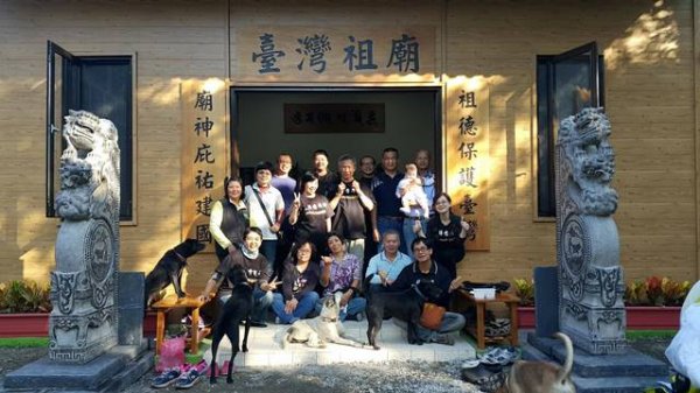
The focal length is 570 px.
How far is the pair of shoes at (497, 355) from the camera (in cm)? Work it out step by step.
Edges: (480, 354), (518, 355)
Actual size across the line of sight ≈ 35.4 cm
Size in pixels = √((518 - 480)² + (355 - 354)²) = 38 px
Distance from the camera = focal length · actual size / size in pixels = 570 · 35.4 / 38 = 531.0 cm
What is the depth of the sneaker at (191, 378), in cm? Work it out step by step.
Edges: (176, 388), (199, 370)
Actual size across the line of sight ≈ 26.3 cm
Size in pixels = √((199 - 176)² + (388 - 370)²) = 29 px
Distance from the camera = focal length · actual size / size in pixels = 570 · 26.3 / 29 = 516.9 cm
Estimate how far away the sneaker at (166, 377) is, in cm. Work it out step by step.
Edges: (151, 387), (181, 369)
Actual size across the line of sight ≈ 31.4 cm
Size in pixels = √((181 - 151)² + (387 - 369)²) = 35 px
Distance from the camera = focal length · actual size / size in pixels = 570 · 31.4 / 35 = 511.4 cm
